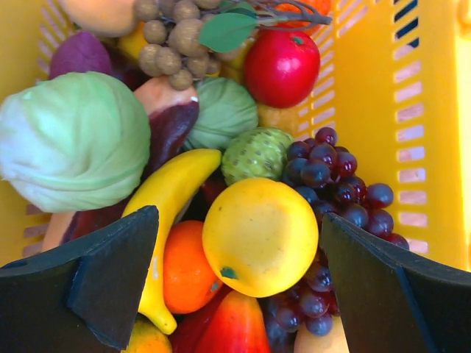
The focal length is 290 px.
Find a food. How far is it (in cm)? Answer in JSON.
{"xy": [255, 154], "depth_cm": 24.2}
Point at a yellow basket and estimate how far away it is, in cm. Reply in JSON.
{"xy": [393, 97], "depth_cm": 22.3}
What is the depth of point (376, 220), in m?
0.195
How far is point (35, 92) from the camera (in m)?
0.164
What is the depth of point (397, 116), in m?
0.220
